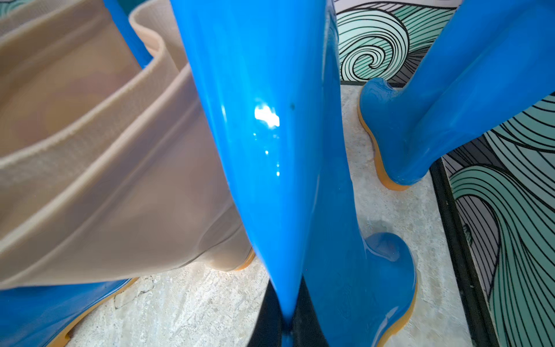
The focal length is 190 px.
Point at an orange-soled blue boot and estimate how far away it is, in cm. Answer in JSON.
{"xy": [484, 73], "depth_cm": 18.3}
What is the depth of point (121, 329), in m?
0.263
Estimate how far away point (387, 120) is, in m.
0.348
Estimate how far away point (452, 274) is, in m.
0.284
